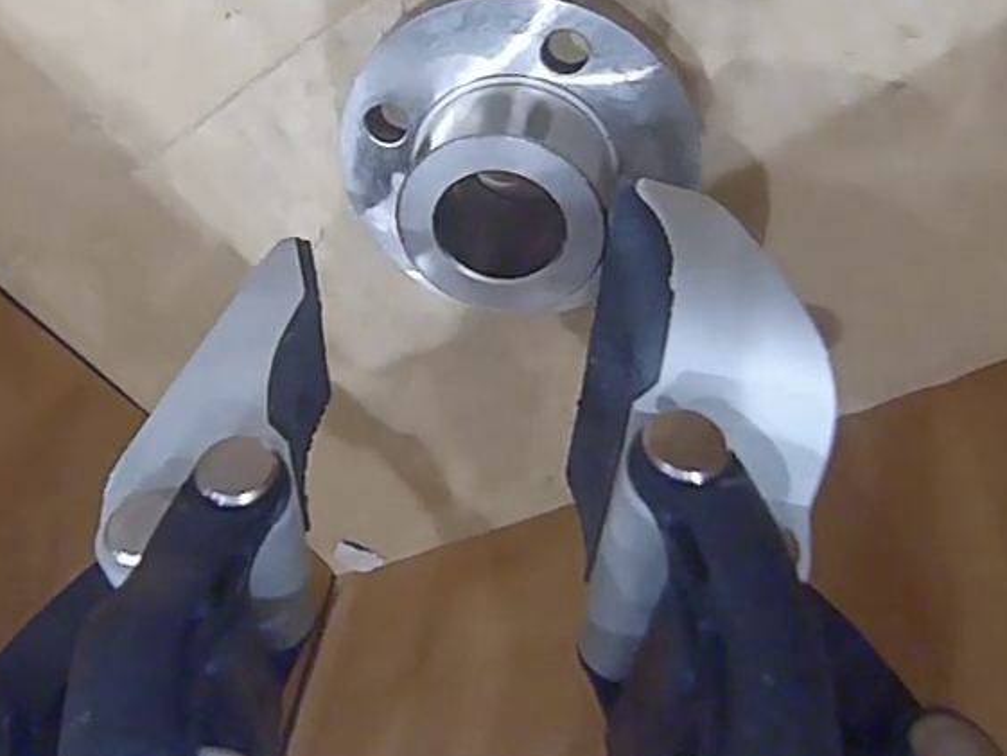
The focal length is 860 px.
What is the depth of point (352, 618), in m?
0.215
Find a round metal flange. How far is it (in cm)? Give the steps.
Pixel: (505, 106)
Opposite edges: (397, 261), (630, 16)
Apparent size = √((630 - 397)² + (261 - 16)²) = 338 px
Actual size ≈ 5.0 cm
Distance from the camera = focal length × actual size / apparent size = 860 × 5.0 / 338 = 12.7 cm
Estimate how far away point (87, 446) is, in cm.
18.6
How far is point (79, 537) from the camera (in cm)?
17.7
